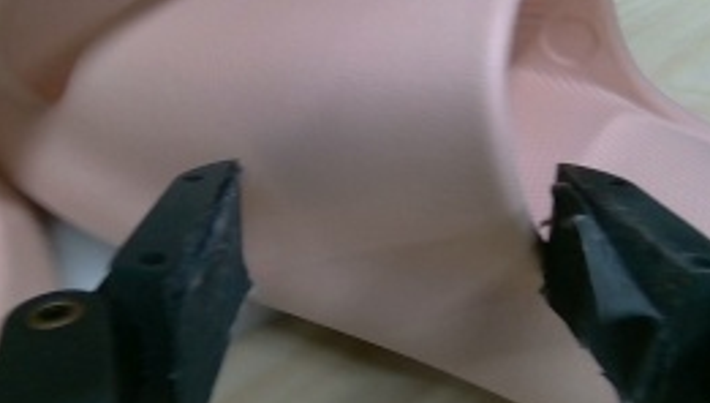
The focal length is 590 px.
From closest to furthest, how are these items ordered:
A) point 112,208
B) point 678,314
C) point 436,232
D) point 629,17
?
point 678,314, point 436,232, point 112,208, point 629,17

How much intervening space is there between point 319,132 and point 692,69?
20.5cm

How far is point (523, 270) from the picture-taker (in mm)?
100

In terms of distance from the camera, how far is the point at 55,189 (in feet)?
0.407

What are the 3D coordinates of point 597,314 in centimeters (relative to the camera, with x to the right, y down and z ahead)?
(3.2, 1.5, 8.0)

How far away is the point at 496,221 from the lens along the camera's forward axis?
0.093 metres

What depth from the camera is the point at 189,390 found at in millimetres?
73

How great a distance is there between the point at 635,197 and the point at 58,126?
116 mm

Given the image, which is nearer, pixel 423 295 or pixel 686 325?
pixel 686 325

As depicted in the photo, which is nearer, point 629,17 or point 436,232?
point 436,232

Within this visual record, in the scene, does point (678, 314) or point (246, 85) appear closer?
point (678, 314)

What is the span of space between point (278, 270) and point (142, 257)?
0.159ft

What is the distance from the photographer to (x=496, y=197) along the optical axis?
0.293 feet

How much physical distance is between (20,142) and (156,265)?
8.7cm

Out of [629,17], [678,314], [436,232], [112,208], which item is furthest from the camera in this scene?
[629,17]

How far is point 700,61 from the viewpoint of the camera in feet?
0.823

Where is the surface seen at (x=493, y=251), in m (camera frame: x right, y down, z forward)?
(0.023, 0.008, 0.098)

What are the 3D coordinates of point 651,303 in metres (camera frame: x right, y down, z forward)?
(0.037, 0.013, 0.074)

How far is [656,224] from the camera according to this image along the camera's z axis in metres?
0.081

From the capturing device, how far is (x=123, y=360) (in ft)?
0.228

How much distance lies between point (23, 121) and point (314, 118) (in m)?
0.074

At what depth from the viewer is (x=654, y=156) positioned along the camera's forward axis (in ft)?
0.556
